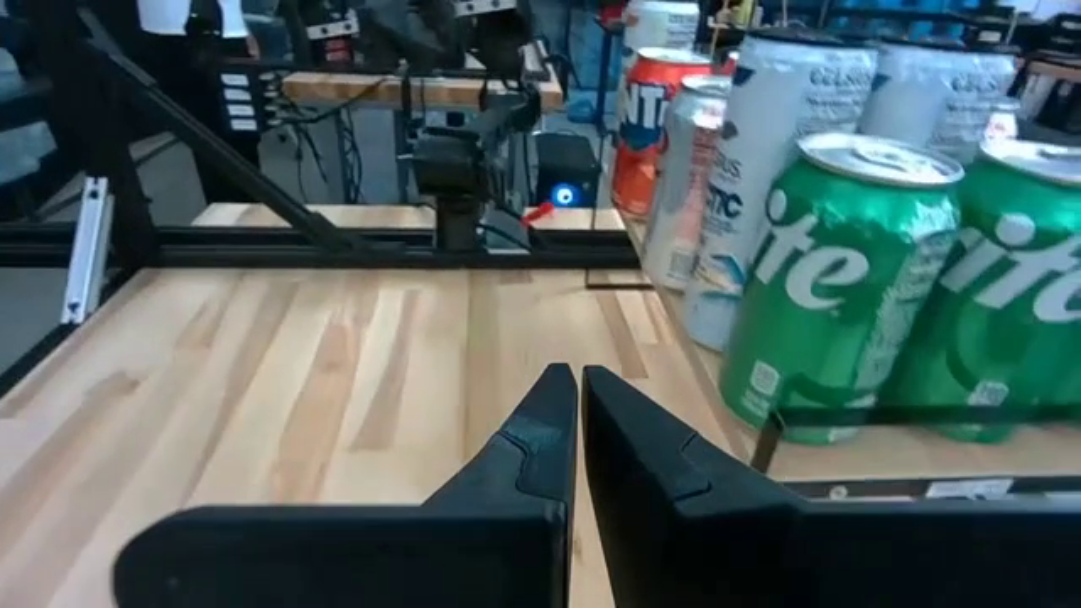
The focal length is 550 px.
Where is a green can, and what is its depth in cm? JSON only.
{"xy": [862, 227], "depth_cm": 18.0}
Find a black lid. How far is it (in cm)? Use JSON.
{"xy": [786, 34], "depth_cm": 22.3}
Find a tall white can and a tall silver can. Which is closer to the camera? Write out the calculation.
Tall white can: at (804, 73), depth ≈ 21.5 cm
Tall silver can: at (696, 110), depth ≈ 29.2 cm
Compare the depths: 21.5 < 29.2
Closer: tall white can
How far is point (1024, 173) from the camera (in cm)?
19.5
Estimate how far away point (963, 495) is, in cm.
23.4
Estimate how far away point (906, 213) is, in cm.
17.6
